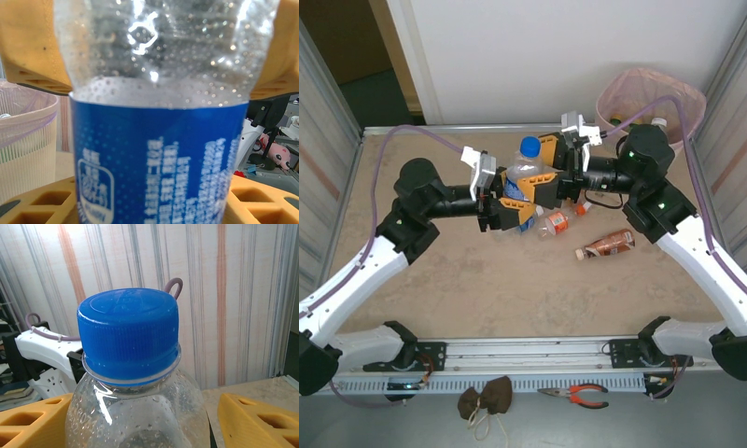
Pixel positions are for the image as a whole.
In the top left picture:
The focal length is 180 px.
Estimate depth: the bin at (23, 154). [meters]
Estimated at 0.392 m.
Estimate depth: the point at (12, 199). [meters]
Estimated at 0.065 m.
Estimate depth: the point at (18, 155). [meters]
Estimated at 0.383 m.
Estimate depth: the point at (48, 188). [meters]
Estimated at 0.073 m.
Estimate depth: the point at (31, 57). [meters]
Estimated at 0.055 m.
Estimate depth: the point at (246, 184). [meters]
Estimated at 0.072 m.
